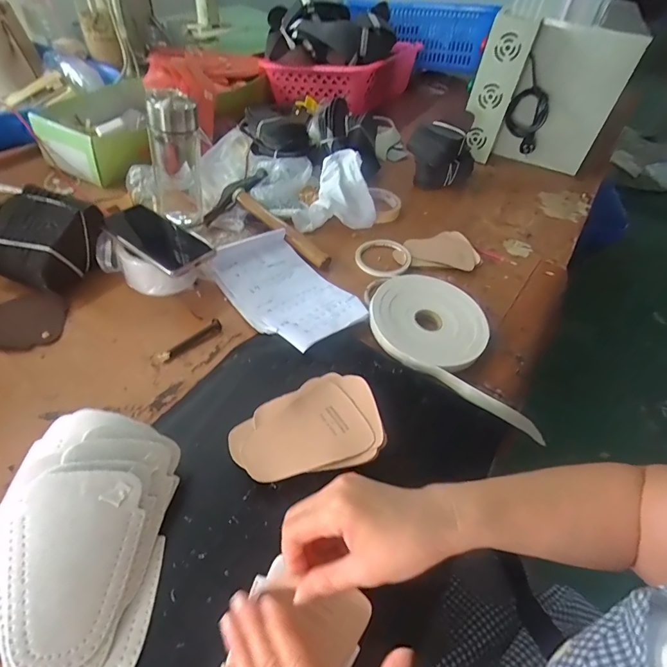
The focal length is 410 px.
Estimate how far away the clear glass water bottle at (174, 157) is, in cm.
61.1
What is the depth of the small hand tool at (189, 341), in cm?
51.0
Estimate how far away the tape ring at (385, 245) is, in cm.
66.9
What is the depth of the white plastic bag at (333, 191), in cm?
70.7
